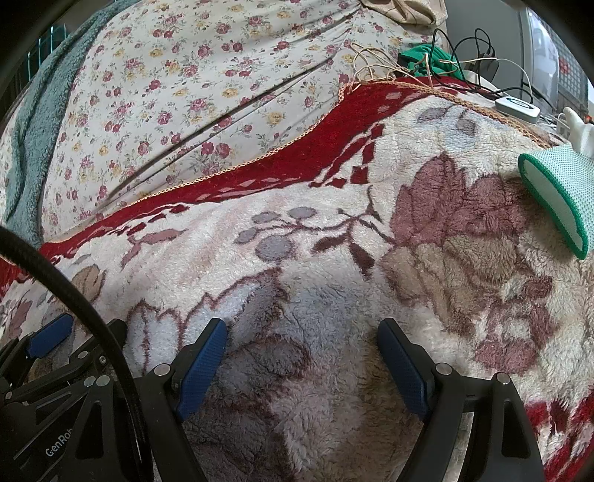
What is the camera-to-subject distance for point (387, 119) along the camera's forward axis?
0.21 metres

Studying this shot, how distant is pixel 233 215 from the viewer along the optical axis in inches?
7.81

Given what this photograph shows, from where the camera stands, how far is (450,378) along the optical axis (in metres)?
0.06

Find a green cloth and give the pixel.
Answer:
(441, 57)

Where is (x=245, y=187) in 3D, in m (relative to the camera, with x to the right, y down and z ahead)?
(-0.064, -0.089, 0.258)

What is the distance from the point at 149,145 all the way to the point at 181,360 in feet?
1.13

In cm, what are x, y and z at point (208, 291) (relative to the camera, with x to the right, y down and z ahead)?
(-5.9, 1.9, 13.9)

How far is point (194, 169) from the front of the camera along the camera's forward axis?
0.960 ft

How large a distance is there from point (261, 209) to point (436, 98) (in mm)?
227

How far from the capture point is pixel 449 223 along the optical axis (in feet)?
0.44

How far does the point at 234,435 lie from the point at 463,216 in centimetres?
18.9

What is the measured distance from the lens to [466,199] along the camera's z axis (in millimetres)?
127

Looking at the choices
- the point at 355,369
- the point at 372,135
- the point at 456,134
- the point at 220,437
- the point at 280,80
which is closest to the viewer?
the point at 220,437

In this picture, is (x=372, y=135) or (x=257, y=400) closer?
(x=257, y=400)

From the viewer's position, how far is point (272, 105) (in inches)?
11.27

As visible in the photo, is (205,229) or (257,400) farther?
(205,229)

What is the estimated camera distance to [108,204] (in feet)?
0.89

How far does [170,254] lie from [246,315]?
0.09 m
